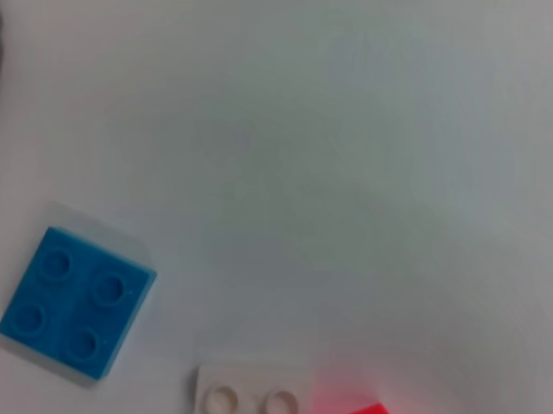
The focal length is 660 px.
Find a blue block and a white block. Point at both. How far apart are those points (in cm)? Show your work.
Blue block: at (74, 302), depth ≈ 17.9 cm
White block: at (254, 398), depth ≈ 18.0 cm
Difference in the image plane ≈ 5.5 cm
Depth difference = 18.0 - 17.9 = 0.1 cm
Distance = √(difference in the image plane² + depth difference²) = √(5.5² + 0.1²) = 5.5 cm
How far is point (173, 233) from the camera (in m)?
0.191
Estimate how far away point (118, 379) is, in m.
0.187
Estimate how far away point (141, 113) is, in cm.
19.4
